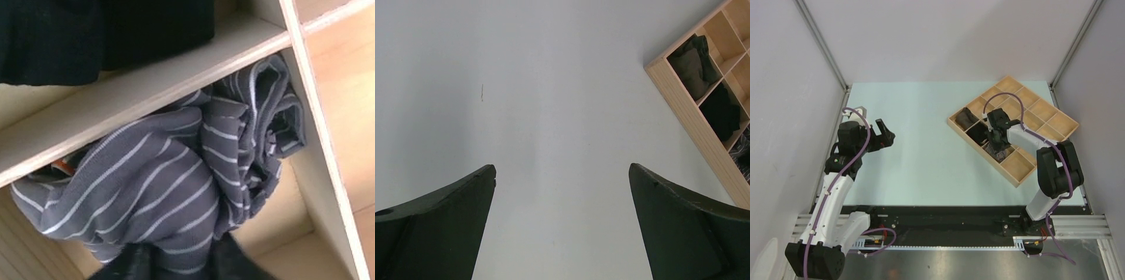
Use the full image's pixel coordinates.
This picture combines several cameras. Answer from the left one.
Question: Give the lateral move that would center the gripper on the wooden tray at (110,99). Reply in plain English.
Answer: Measured left/right from the fingertips, the wooden tray at (110,99) sits 20 millimetres to the left.

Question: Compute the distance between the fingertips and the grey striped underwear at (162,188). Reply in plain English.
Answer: From the fingertips, the distance to the grey striped underwear at (162,188) comes to 40 millimetres.

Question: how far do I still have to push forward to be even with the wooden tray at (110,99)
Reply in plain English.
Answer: The forward distance from the fingertips along the gripper's axis to the wooden tray at (110,99) is 13 millimetres.

